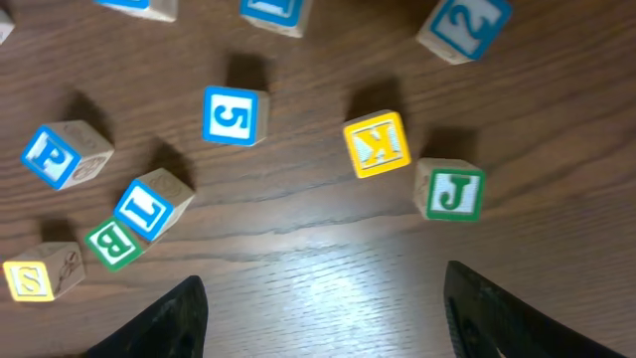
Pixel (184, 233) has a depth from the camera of 9.1 inches.
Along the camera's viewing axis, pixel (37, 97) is 8.5 inches out.
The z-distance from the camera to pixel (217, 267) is 9.3 inches.
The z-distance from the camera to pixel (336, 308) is 9.4 inches.
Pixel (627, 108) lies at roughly 7.5 inches from the camera.
